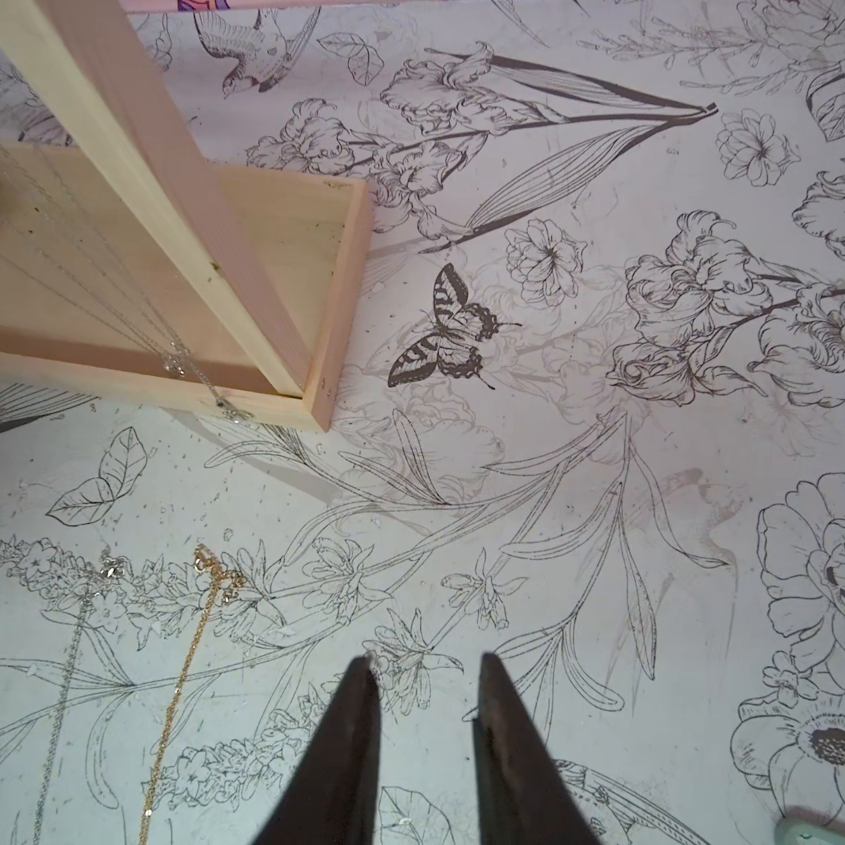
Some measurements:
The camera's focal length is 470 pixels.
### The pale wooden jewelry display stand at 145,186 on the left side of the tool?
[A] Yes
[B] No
A

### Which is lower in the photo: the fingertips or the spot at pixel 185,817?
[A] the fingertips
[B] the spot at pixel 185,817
B

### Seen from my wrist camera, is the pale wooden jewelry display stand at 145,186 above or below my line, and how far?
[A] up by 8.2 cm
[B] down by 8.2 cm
A

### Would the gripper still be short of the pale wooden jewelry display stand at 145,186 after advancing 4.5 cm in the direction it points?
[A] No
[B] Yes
B

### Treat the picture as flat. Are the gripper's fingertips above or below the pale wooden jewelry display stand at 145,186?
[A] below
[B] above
A

